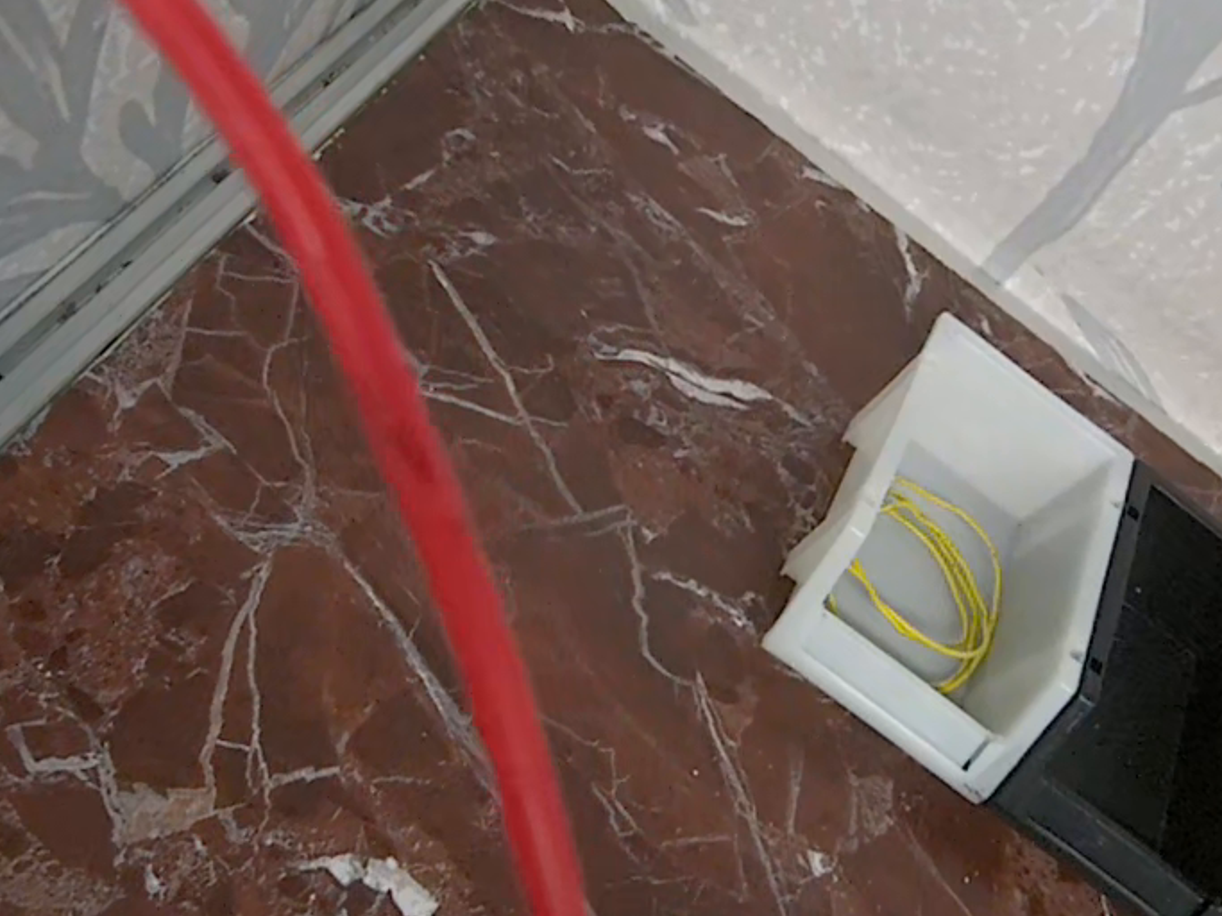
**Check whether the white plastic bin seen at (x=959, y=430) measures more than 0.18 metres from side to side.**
Nope

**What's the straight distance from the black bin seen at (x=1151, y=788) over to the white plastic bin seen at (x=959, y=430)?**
I get 0.195 metres.

